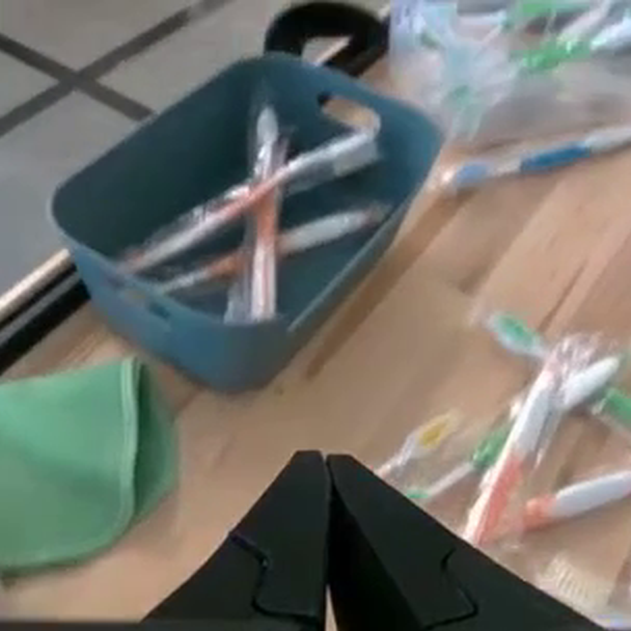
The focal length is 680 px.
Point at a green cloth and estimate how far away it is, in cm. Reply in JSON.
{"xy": [61, 445], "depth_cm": 32.9}
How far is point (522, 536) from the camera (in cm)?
31.9
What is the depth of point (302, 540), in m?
0.07
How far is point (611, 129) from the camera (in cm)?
51.2
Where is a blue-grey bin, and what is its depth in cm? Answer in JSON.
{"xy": [177, 162], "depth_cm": 40.7}
